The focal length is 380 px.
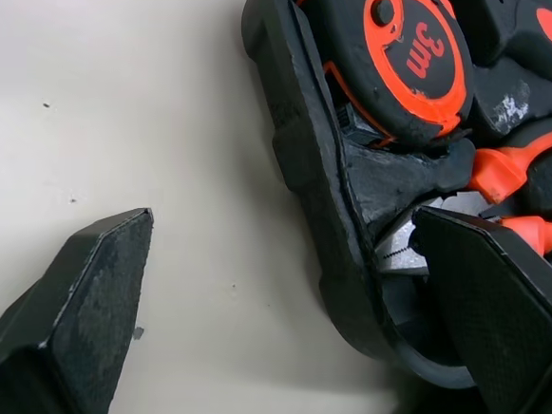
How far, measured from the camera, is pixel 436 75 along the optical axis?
0.12 meters

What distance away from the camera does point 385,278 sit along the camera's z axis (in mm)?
97

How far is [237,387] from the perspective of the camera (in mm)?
103

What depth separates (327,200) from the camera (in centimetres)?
9.7

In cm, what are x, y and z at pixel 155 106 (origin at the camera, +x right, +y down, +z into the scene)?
(-3.5, -2.9, 10.7)

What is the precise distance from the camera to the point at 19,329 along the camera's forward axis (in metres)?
0.06

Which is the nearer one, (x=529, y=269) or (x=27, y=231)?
(x=529, y=269)

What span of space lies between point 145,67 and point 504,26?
134 mm

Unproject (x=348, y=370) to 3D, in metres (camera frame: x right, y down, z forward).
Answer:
(0.023, 0.052, 0.120)

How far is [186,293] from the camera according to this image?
10.1cm

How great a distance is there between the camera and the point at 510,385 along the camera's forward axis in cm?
6.6

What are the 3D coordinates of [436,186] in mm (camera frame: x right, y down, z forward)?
(51, -7, 119)

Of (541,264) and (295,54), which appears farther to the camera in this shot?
(295,54)

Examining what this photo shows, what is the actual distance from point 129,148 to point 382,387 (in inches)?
4.34

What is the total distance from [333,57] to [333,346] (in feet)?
0.28

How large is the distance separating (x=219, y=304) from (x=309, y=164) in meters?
0.05

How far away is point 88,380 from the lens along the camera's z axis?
6.4 centimetres

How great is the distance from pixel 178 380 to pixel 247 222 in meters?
0.05

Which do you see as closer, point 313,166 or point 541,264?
point 541,264

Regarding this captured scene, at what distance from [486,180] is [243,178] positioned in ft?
0.28

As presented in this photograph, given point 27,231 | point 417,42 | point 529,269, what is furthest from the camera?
point 417,42

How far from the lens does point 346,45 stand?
100mm

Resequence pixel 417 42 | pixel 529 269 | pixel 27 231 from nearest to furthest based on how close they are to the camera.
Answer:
pixel 529 269
pixel 27 231
pixel 417 42
